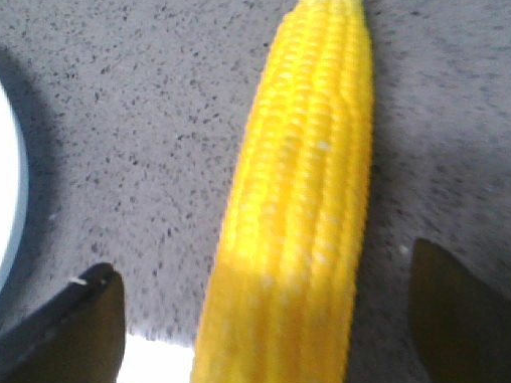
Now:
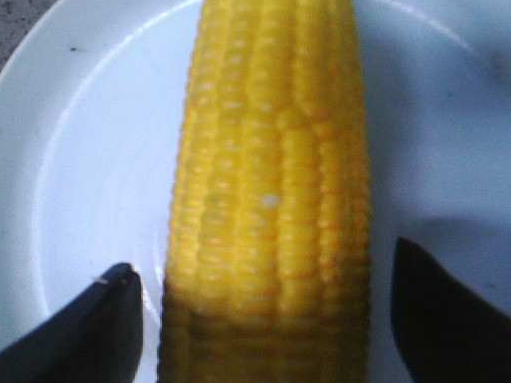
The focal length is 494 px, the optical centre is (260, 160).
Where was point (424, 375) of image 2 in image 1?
on the gripper
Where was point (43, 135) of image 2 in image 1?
out of view
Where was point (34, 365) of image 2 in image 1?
on the gripper
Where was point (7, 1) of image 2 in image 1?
out of view
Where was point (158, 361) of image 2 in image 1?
on the gripper
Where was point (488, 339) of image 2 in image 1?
on the gripper
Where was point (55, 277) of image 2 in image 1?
out of view
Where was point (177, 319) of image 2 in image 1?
on the gripper
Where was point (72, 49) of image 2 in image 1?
out of view
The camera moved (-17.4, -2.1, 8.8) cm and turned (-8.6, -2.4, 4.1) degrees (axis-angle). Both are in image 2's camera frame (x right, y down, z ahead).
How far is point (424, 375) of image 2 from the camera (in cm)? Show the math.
Same point in image 1: it moves with the camera, so can't triangulate
Estimated depth ~ 6.8 cm
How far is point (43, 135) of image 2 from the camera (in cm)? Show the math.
Same point in image 1: out of view, so can't triangulate
Estimated depth ~ 16.0 cm
